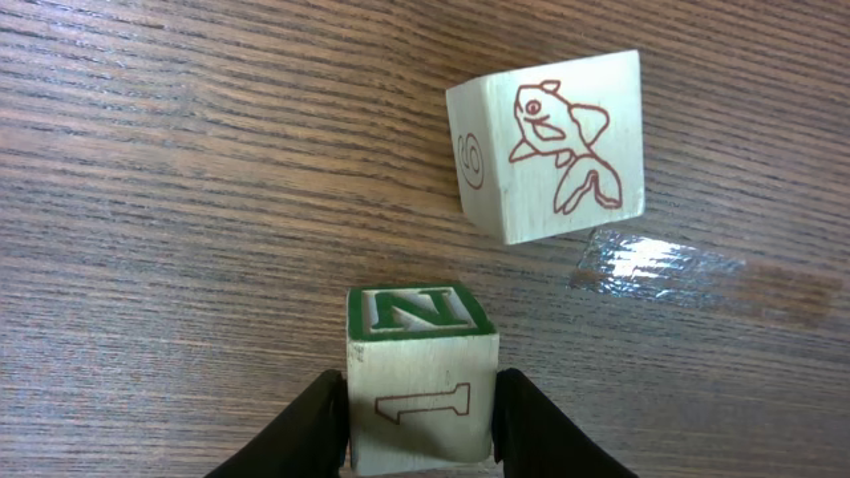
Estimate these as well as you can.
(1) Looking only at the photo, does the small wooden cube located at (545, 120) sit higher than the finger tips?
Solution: Yes.
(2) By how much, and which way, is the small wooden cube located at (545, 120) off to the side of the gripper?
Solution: The left/right displacement of the small wooden cube located at (545, 120) relative to the tool tip is 2.2 cm to the right.
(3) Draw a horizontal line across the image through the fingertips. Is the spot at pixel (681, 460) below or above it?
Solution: In the image, the spot at pixel (681, 460) is below the fingertips.
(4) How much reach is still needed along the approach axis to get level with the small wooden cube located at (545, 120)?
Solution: Depth-wise, along the approach, the small wooden cube located at (545, 120) lies in front of the fingers by 0.6 cm.
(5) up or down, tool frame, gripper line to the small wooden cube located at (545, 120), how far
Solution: In the gripper's frame, the small wooden cube located at (545, 120)'s up/down displacement from the approach line is 5.8 cm up.
